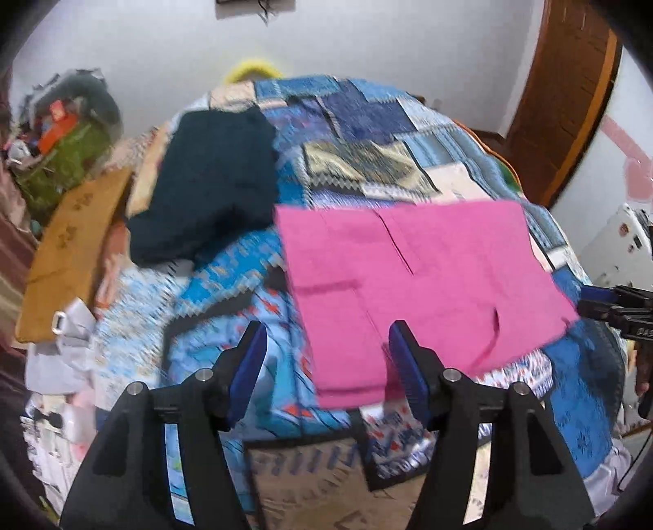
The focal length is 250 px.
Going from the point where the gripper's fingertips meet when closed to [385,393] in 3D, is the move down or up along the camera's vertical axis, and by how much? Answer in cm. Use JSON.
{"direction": "down", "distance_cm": 4.0}

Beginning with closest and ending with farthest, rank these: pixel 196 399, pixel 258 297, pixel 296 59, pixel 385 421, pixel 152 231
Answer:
1. pixel 196 399
2. pixel 385 421
3. pixel 258 297
4. pixel 152 231
5. pixel 296 59

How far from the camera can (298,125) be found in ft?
1.838

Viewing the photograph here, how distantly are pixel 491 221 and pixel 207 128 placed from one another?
1.600 feet

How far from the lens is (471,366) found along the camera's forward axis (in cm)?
13.7

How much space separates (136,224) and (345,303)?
1.061 feet

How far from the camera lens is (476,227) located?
0.258m

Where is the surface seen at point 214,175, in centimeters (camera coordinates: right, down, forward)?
(-16.0, -12.3, 31.4)

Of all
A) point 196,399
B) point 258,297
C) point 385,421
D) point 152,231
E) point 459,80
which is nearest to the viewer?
point 196,399

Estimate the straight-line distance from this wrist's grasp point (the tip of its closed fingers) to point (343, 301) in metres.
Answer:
0.048

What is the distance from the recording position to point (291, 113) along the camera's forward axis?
0.572 meters

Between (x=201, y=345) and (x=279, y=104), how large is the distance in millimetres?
631

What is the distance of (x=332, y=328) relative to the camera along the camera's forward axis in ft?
0.522

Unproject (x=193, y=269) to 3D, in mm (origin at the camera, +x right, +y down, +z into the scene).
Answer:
(-208, 11, 350)

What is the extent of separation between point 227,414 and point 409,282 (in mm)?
167

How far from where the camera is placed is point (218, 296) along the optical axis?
24.0 centimetres

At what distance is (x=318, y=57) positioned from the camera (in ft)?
3.585

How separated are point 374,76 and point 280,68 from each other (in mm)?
597

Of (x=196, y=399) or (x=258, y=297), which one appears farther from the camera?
(x=258, y=297)

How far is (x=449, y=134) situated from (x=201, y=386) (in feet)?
2.135

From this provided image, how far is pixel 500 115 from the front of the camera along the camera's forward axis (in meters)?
1.620

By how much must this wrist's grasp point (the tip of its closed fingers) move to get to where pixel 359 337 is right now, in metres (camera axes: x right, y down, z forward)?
(0.021, 0.013, 0.023)

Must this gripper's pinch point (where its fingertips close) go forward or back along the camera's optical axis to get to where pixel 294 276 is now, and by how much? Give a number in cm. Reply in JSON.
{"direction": "forward", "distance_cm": 5.8}

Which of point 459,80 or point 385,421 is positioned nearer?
point 385,421

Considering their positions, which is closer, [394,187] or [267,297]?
[267,297]

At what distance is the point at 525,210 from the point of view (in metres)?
0.324

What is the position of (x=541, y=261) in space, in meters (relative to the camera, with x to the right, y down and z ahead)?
(0.314, -0.001, 0.269)
